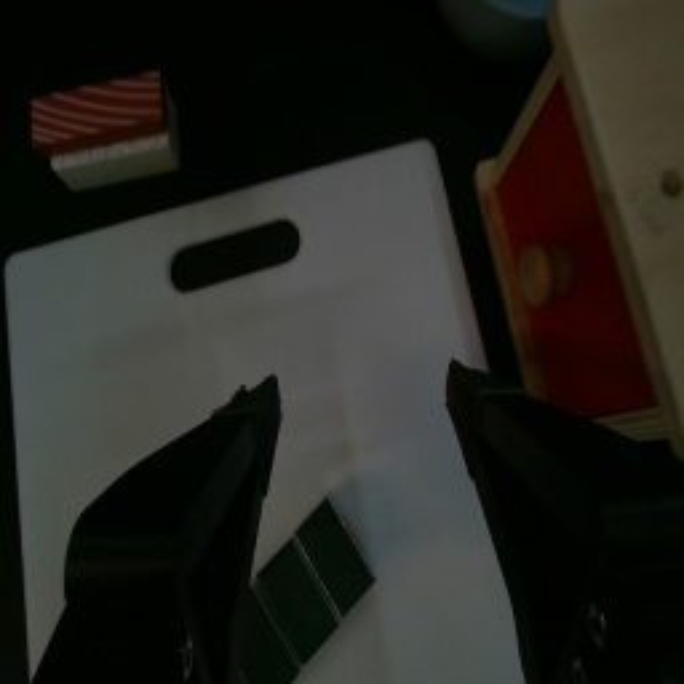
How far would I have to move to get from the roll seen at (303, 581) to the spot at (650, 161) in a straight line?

19.0 cm

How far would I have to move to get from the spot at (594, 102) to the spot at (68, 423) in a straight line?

27.7 cm

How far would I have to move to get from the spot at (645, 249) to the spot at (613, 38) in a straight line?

6.8 cm

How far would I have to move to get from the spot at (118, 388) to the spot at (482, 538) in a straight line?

21.1 cm

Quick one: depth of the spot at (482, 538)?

22.8 cm

